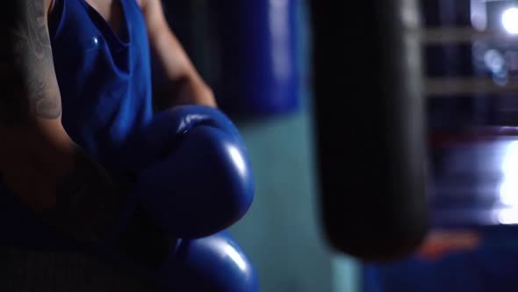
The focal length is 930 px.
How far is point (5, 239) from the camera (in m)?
1.213
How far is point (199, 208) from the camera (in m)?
1.203
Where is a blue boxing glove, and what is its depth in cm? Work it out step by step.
Position in the image: (191, 171)
Endpoints: (167, 111), (214, 232)
Span in pixels = √((214 - 167)² + (232 - 111)²) = 130 px
True span ≈ 17.0 cm
Depth = focal length · true span / span in pixels = 930 · 17.0 / 130 = 121.6 cm
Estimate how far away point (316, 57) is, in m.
1.612
